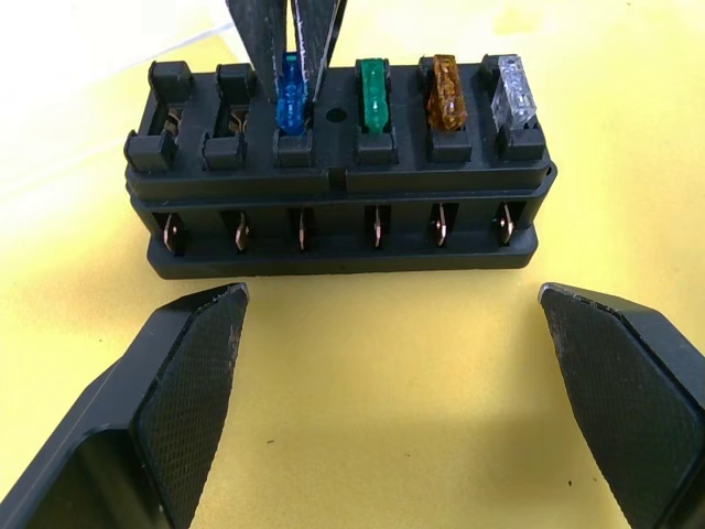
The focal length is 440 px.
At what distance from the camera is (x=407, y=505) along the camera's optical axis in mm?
85

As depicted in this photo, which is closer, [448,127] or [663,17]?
[448,127]

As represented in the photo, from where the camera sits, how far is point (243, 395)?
0.098 m

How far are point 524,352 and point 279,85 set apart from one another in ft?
0.261

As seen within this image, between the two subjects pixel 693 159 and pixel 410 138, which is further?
pixel 693 159

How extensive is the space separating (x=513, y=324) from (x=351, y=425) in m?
0.045

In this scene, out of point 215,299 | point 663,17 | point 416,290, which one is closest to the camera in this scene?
point 215,299

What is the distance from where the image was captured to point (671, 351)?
64 millimetres

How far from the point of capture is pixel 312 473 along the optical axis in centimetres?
8.9

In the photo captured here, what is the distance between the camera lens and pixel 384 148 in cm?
8.8

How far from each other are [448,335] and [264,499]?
0.174 ft

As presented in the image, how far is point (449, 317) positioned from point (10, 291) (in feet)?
0.370

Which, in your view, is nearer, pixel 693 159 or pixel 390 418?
pixel 390 418

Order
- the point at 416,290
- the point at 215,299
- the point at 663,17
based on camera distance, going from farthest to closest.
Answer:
1. the point at 663,17
2. the point at 416,290
3. the point at 215,299

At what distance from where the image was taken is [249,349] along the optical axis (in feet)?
0.338

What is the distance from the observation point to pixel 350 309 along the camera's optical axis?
107mm

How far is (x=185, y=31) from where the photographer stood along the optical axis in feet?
0.537

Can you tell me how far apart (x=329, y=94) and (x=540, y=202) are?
2.14 inches

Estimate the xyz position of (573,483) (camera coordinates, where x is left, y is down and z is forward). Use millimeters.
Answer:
(-43, 43, 84)

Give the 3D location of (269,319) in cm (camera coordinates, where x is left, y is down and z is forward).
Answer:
(2.0, 1.3, 10.6)

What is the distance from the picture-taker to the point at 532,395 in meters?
0.094

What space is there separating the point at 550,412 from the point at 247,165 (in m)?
0.083

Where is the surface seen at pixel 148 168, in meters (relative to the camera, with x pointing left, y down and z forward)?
(0.043, -0.020, 0.091)
